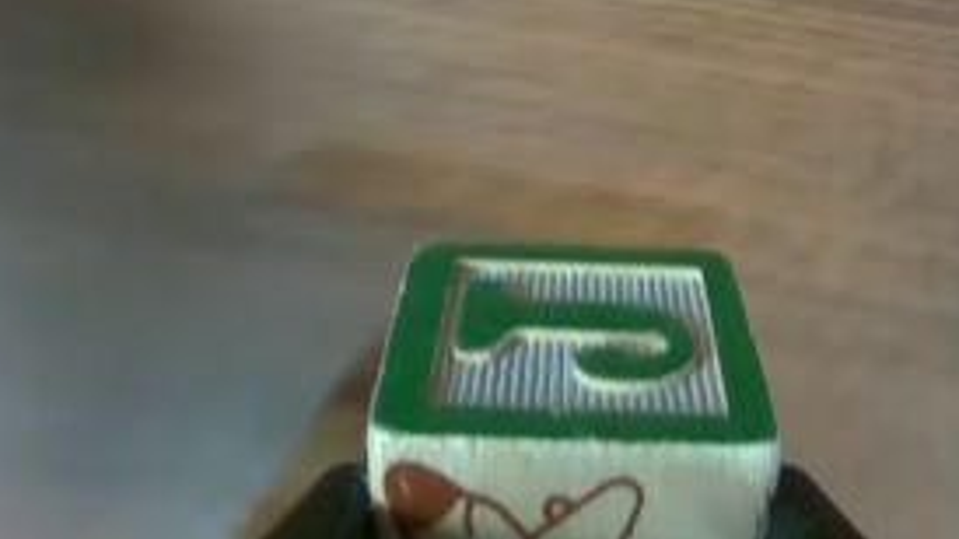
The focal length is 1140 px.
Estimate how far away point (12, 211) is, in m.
0.251
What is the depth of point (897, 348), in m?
0.233
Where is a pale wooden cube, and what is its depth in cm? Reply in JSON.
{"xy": [575, 456], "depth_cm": 8.1}
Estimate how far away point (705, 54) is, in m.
0.226
